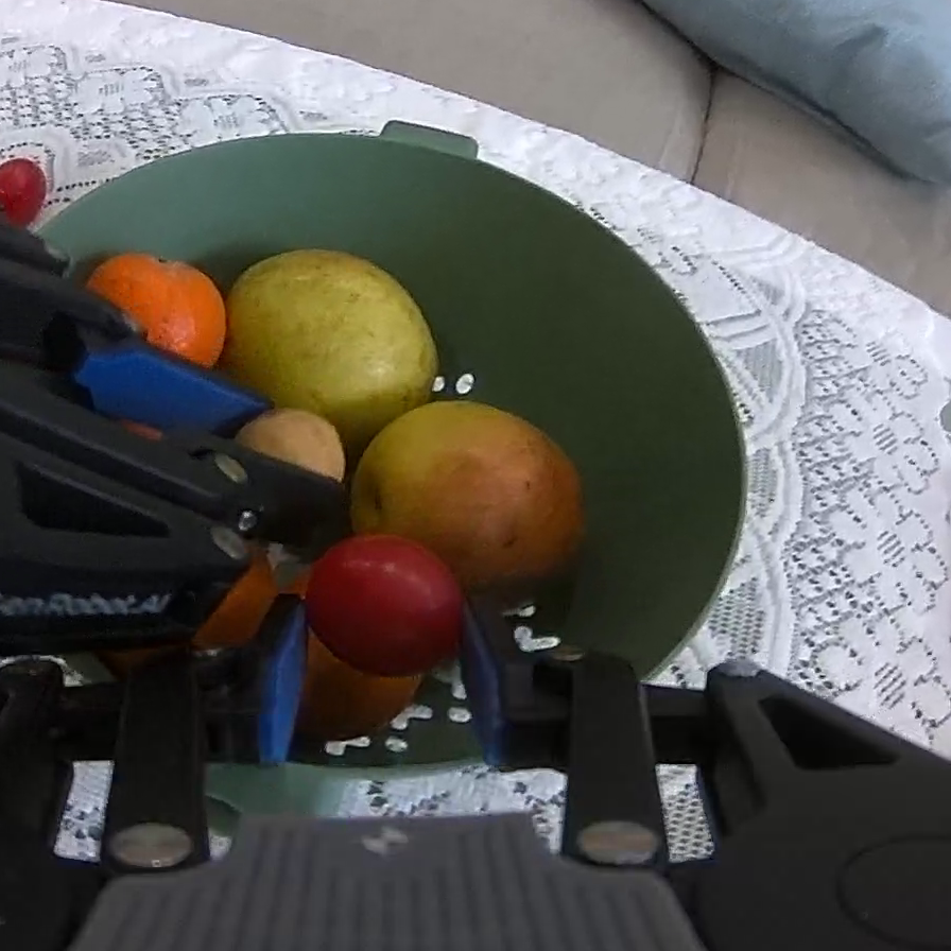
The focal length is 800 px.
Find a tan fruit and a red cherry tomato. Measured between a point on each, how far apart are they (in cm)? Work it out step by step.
Tan fruit: at (470, 481), depth: about 19.8 cm
Red cherry tomato: at (382, 601), depth: about 13.4 cm
Gap in the image plane: about 2.7 cm
Depth gap = 19.8 - 13.4 = 6.4 cm
Total distance = sqrt(gap in the image plane^2 + depth gap^2) = sqrt(2.7^2 + 6.4^2) = 6.9 cm
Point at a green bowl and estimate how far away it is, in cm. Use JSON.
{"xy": [547, 318], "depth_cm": 25.1}
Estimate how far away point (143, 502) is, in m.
0.110
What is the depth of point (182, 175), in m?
0.232
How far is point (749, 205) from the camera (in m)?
0.465
